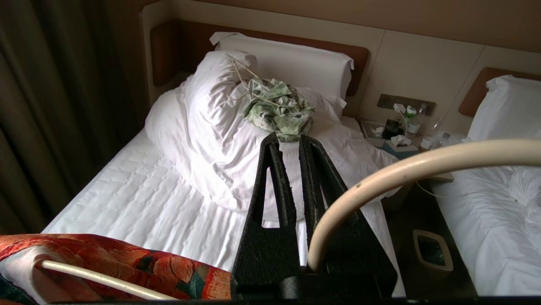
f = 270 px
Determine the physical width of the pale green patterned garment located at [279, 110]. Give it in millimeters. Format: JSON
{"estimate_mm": 267}
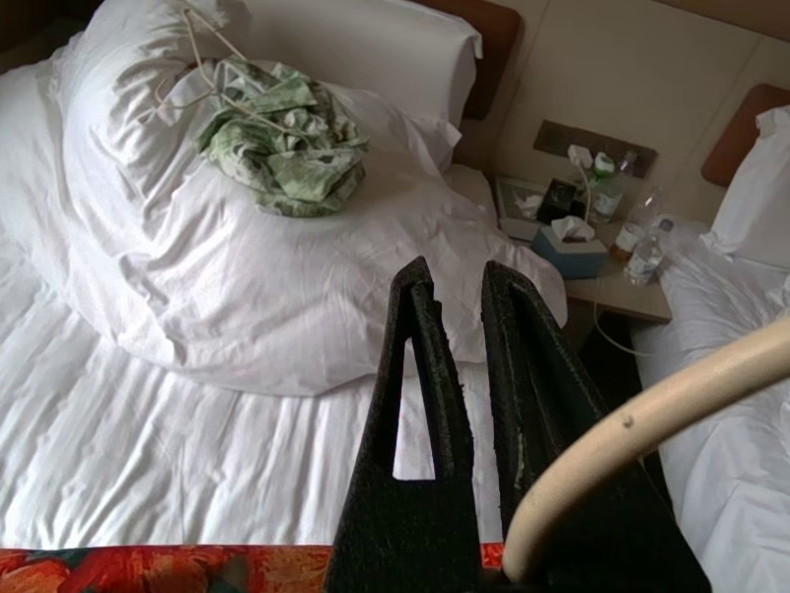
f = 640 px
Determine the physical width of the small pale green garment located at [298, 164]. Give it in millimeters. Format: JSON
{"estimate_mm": 287}
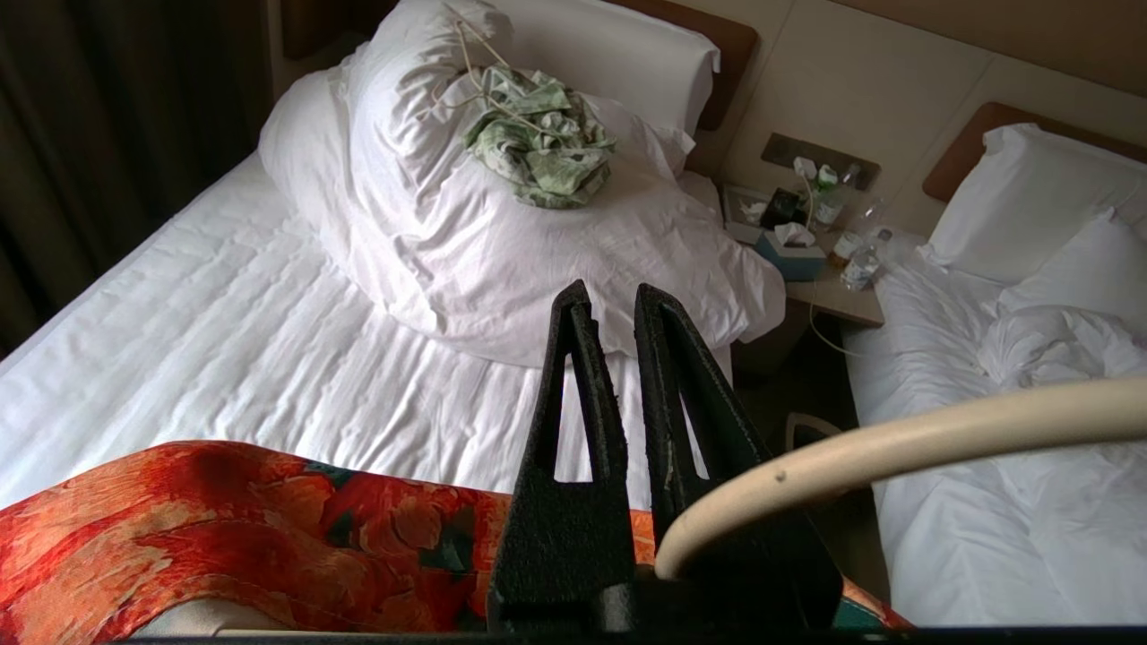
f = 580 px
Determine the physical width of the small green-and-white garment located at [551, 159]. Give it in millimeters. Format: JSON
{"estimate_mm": 289}
